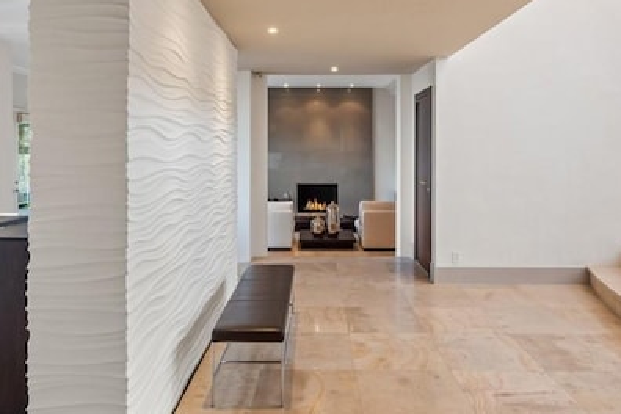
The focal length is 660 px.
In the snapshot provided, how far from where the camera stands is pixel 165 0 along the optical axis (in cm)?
343

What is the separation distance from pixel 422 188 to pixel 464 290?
69.4 inches

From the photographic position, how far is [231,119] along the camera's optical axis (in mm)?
6507

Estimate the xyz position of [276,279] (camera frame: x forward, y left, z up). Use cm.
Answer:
(498, 26, -56)

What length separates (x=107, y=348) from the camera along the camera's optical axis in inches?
105

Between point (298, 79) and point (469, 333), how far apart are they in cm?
838

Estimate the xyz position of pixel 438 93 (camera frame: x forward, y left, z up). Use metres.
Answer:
(7.57, -1.46, 1.30)

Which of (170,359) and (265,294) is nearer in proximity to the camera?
(170,359)

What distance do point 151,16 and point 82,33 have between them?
0.53 metres

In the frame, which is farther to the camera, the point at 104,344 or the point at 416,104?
the point at 416,104

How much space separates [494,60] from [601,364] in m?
4.06

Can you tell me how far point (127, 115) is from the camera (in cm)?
268

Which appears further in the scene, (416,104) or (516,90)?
(416,104)

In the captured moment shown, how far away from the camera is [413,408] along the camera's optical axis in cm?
368

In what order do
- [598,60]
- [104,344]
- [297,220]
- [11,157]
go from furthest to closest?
[297,220] > [11,157] > [598,60] > [104,344]

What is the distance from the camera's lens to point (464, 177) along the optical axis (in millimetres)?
7559

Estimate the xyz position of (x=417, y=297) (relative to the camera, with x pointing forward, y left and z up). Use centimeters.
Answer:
(679, -111, -94)

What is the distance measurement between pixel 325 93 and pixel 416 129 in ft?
18.6

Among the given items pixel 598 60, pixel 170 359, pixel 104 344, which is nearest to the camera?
pixel 104 344

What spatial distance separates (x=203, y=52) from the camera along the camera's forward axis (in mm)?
4747

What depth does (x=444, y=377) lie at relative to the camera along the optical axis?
423cm

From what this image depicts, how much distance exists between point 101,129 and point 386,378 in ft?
8.17

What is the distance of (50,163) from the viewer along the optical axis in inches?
105
